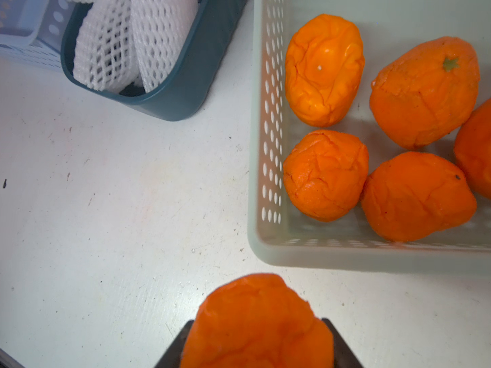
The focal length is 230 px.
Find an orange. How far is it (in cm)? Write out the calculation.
Pixel: (324, 60)
Edges: (285, 63), (360, 78)
Size in pixels = sqrt((360 - 285)^2 + (78 - 63)^2) = 76 px
Physical size ≈ 6.0 cm
Distance = focal length * physical size / size in pixels = 230 * 6.0 / 76 = 18.2 cm
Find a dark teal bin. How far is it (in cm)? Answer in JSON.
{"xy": [173, 102], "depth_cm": 22.8}
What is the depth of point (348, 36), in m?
0.172
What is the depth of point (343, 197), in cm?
16.0
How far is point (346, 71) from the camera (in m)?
0.174
